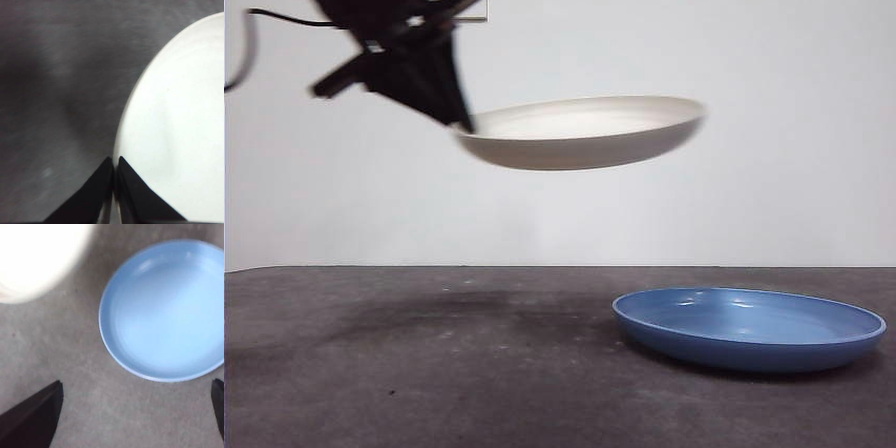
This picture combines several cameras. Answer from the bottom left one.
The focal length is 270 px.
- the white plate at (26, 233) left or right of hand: left
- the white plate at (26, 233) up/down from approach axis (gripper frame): up 5.5 centimetres
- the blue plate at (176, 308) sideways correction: right 5.3 centimetres
